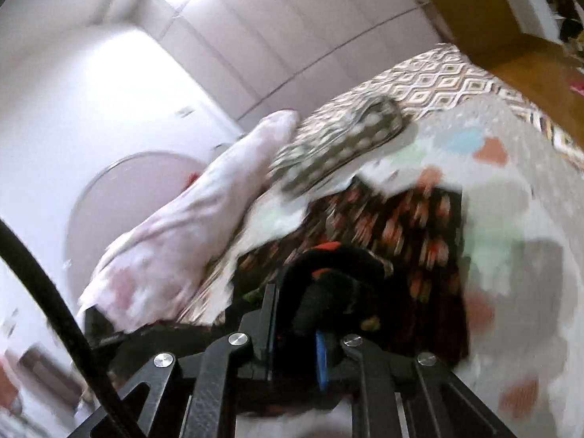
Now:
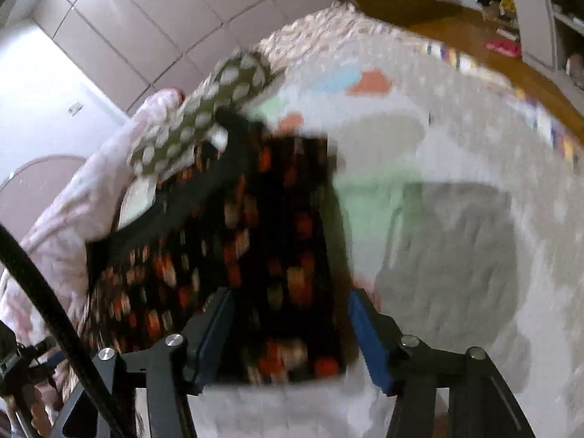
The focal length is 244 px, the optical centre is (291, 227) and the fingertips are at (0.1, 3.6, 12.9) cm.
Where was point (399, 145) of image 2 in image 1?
[512, 211]
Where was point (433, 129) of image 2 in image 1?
[534, 201]
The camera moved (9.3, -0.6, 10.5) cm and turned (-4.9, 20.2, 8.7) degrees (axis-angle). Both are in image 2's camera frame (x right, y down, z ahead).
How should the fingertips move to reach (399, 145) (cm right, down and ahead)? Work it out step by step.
In image 1: (512, 211)
Lens distortion: too large to triangulate
Depth ≈ 21.0 cm
Right of the camera ≈ 10.6 cm
Down from the camera ≈ -8.0 cm
Offset = (right, down, depth) − fingertips = (10.6, -8.0, 21.0) − (0.1, 3.6, 12.9) = (10.5, -11.6, 8.1) cm
Would the fingertips close on that exact spot? no
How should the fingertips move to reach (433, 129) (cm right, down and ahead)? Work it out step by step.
In image 1: (534, 201)
Lens distortion: too large to triangulate
Depth ≈ 19.7 cm
Right of the camera ≈ 14.1 cm
Down from the camera ≈ -9.8 cm
Offset = (right, down, depth) − fingertips = (14.1, -9.8, 19.7) − (0.1, 3.6, 12.9) = (14.0, -13.4, 6.8) cm
Would the fingertips close on that exact spot? no
